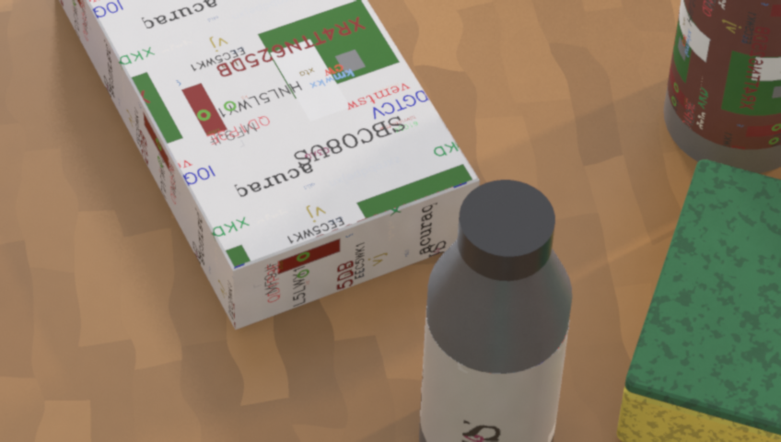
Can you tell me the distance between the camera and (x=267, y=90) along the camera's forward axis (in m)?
0.99

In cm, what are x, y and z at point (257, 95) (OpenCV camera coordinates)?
(-4.9, -4.6, 98.4)

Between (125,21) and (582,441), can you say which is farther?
(125,21)

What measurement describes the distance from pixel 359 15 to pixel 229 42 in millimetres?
50

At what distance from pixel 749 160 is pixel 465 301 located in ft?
0.65

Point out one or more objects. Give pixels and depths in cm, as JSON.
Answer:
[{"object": "bottle", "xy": [496, 322], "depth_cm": 85.0}]

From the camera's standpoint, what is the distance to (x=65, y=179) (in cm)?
100.6

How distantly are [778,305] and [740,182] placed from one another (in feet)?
0.18

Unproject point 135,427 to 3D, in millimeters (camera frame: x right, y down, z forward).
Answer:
(-89, 72, 941)

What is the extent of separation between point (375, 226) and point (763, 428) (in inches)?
6.12

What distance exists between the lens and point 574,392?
95.4 cm

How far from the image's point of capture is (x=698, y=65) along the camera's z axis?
98.1 cm

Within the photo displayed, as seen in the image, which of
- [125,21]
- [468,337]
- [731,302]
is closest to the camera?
[468,337]

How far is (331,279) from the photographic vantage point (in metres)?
0.97

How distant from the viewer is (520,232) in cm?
83.5

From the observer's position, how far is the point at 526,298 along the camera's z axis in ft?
2.78

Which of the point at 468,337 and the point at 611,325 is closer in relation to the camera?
the point at 468,337

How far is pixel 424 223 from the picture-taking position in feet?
3.18
